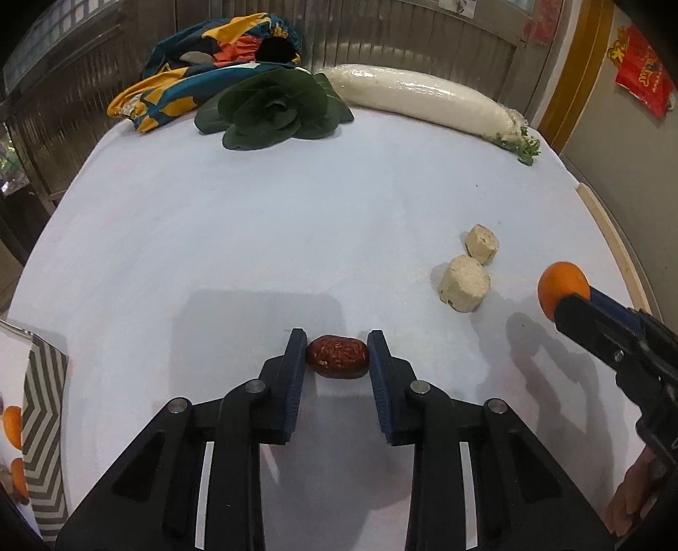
Operator: What's the z-distance of the spot at pixel [221, 241] from the camera in metres? A rough figure will do. Format: JSON
Robot: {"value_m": 0.16}
Operator: Between the spot at pixel [173, 209] and the spot at pixel [546, 370], which is nearer the lens? Format: JSON
Robot: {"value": "spot at pixel [546, 370]"}
Operator: Is it the spot at pixel [485, 388] or the spot at pixel [242, 249] that's closer to the camera? Format: JSON
Robot: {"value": "spot at pixel [485, 388]"}
Operator: From this vantage point, how far off is the spot at pixel [270, 424] in metres? A rough figure will do. Format: JSON
Robot: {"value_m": 0.07}
Operator: The spot at pixel [249, 130] is less than 0.091 m from camera, true? Format: JSON
Robot: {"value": false}
Operator: Estimate the real-world distance between the spot at pixel [270, 424] and the spot at pixel [485, 388]. [metres] A rough figure will do. Format: JSON
Robot: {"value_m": 0.12}
Operator: Say how far the spot at pixel [249, 130] is from the spot at pixel [173, 209]. [metres] A rough figure will do. Format: JSON
Robot: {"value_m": 0.11}
